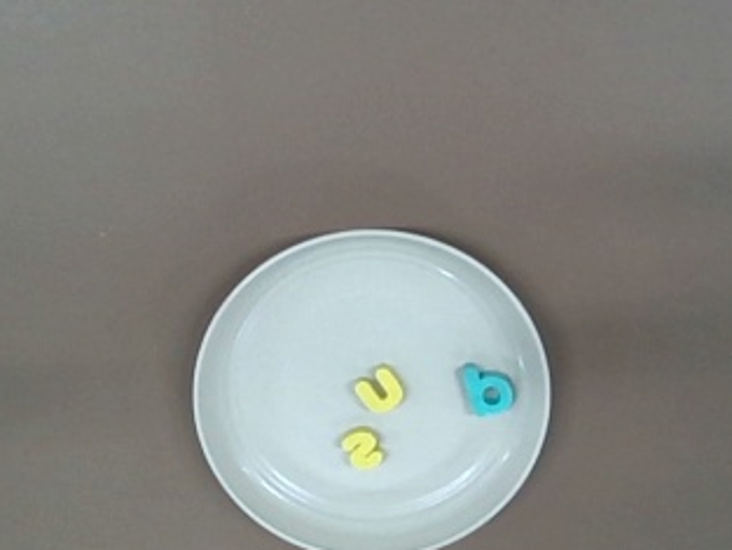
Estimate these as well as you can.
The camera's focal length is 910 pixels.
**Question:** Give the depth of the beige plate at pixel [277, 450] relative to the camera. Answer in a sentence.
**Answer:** The beige plate at pixel [277, 450] has a depth from the camera of 53.3 cm.

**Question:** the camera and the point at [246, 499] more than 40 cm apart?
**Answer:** Yes

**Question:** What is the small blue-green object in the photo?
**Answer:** It is a toy letter that looks like a lowercase b.

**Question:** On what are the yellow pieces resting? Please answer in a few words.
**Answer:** On a pale round plate.

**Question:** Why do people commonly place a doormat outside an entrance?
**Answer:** A doormat allows people to wipe dirt and moisture from their shoes before they enter.

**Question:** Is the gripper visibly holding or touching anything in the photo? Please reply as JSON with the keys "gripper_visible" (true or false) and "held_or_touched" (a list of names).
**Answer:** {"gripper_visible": false, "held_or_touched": []}

